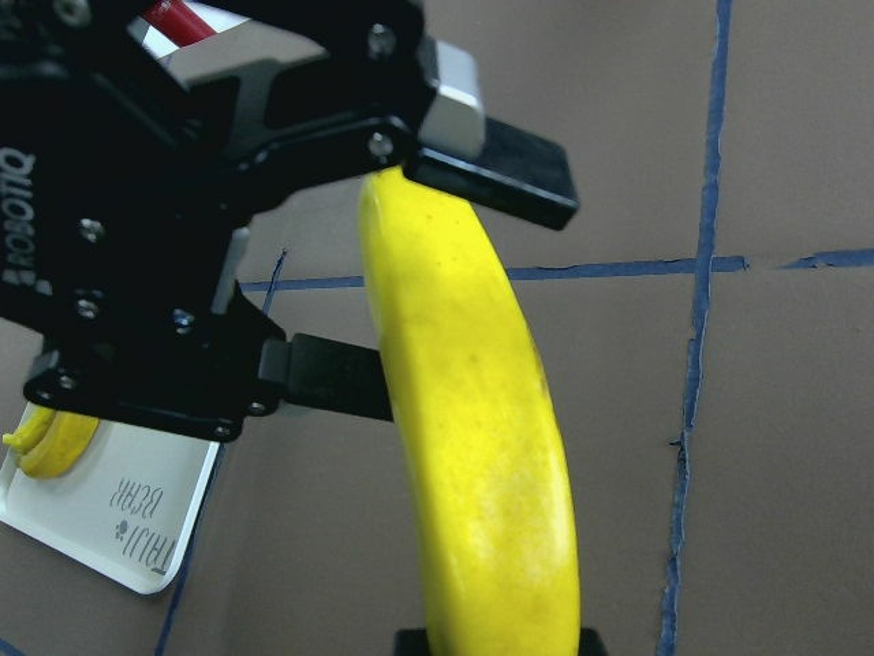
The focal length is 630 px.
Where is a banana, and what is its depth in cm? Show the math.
Location: (469, 390)
Edge pixels: (397, 427), (549, 400)
Apparent size = √((549 - 397)² + (427 - 400)²) = 154 px
Physical size ≈ 3.3 cm
Distance from the camera = focal length × physical size / apparent size = 630 × 3.3 / 154 = 13.5 cm
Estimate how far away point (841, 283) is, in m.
0.343
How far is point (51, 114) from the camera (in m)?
0.112
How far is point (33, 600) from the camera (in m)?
0.645
